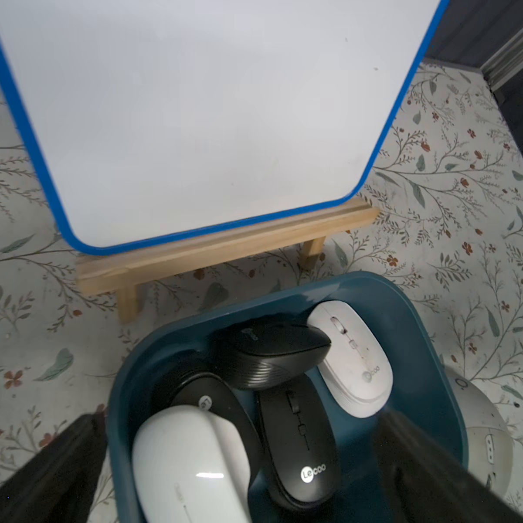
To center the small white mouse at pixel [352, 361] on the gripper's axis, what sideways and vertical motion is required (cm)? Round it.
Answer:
Move 10 centimetres right and 10 centimetres down.
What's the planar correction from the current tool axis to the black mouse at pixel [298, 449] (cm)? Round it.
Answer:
Move 5 centimetres right and 13 centimetres down.
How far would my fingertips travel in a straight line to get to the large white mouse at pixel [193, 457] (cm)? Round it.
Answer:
I estimate 10 centimetres.
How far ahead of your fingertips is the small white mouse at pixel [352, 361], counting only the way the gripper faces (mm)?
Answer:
128 millimetres.
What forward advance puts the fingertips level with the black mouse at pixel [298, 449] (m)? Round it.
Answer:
0.07 metres forward.
